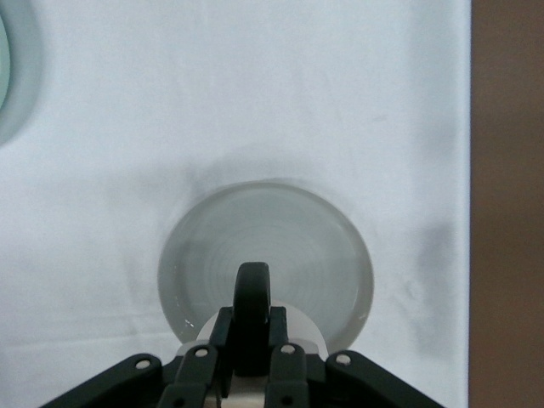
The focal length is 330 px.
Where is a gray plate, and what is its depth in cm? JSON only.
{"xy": [276, 224], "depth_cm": 28.0}
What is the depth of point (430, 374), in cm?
30.9
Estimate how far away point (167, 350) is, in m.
0.32
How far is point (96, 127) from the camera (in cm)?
27.5
